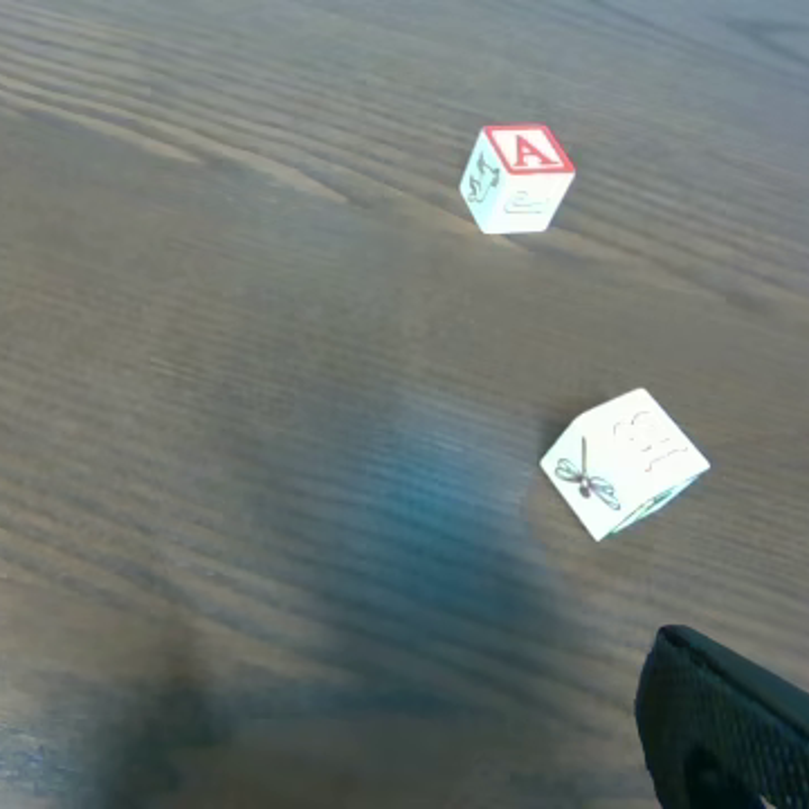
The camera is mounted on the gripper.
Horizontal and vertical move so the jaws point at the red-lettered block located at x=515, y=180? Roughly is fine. Move the gripper 8 cm right and 3 cm up.
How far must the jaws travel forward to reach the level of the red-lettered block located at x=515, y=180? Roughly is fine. About 21 cm.
